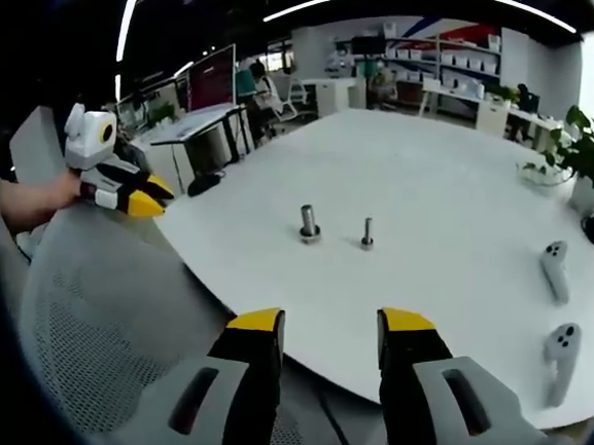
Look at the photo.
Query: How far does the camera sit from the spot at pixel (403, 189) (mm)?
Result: I'd say 452 mm.
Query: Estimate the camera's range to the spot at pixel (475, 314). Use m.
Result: About 0.206 m from the camera.
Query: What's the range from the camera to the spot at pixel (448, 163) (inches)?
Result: Roughly 20.3 in.
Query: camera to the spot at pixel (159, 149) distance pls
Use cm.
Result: Maybe 183.2 cm.
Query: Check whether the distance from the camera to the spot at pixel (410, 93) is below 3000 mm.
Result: nope
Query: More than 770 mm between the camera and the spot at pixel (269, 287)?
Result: nope
